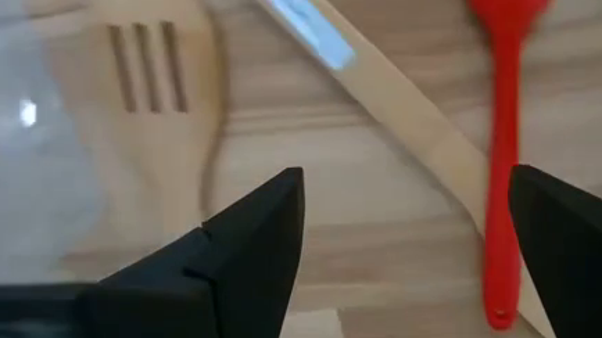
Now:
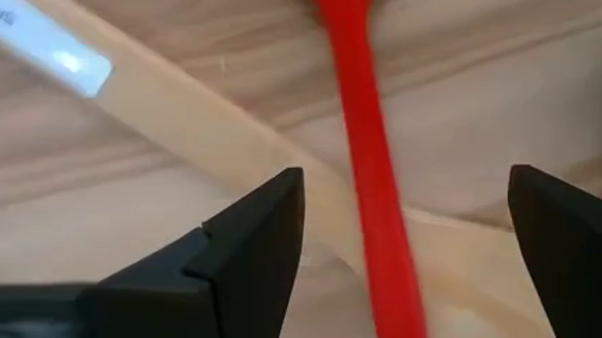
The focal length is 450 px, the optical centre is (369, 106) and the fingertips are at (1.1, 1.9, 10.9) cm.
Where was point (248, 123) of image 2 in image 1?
[427, 104]
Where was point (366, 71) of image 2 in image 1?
[513, 80]
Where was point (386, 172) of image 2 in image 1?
[512, 153]
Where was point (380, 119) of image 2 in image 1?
[516, 115]
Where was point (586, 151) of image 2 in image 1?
out of view
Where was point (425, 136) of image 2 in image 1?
[546, 133]
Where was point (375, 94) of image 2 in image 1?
[516, 97]
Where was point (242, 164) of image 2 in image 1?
[415, 130]
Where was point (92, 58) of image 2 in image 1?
[343, 47]
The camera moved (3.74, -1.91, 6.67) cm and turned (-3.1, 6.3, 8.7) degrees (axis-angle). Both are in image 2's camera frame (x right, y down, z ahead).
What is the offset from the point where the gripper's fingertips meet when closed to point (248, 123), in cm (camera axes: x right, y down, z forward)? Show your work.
In image 1: (427, 104)
Lens distortion: small
Corrected for the turn = (427, 104) rotated by (3.1, -6.3, -8.7) degrees = (375, 75)
Parallax in x = 375 - 248 = 127 px
Pixels from centre = 375 - 369 = 6 px
Depth = (focal length * move right - pixels from centre * move ahead) / parallax = (450 * 3.74 - 6 * 6.67) / 127 = (1683 - 40.02) / 127 = 1642.98 / 127 = 12.9 cm
Right of the camera = (x - centre x) * depth / focal length = (248 - 369) * 12.9 / 450 = -3.5 cm
Down from the camera = (y - centre y) * depth / focal length = (123 - 106) * 12.9 / 450 = 0.5 cm
From the fingertips = (right, down, depth) - fingertips = (-3.5, 0.5, 12.9) - (1.1, 1.9, 10.9) = (-4.6, -1.4, 2.0) cm
Would closing now pinch that exact spot? no
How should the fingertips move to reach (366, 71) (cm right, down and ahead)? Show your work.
In image 1: (513, 80)
Lens distortion: small
Corrected for the turn = (513, 80) rotated by (3.1, -6.3, -8.7) degrees = (454, 39)
Parallax in x = 454 - 366 = 88 px
Pixels from centre = 454 - 369 = 85 px
Depth = (focal length * move right - pixels from centre * move ahead) / parallax = (450 * 3.74 - 85 * 6.67) / 88 = (1683 - 566.95) / 88 = 1116.05 / 88 = 12.7 cm
Right of the camera = (x - centre x) * depth / focal length = (366 - 369) * 12.7 / 450 = -0.1 cm
Down from the camera = (y - centre y) * depth / focal length = (71 - 106) * 12.7 / 450 = -1.0 cm
From the fingertips = (right, down, depth) - fingertips = (-0.1, -1.0, 12.7) - (1.1, 1.9, 10.9) = (-1.2, -2.9, 1.8) cm
Would closing now pinch that exact spot? no
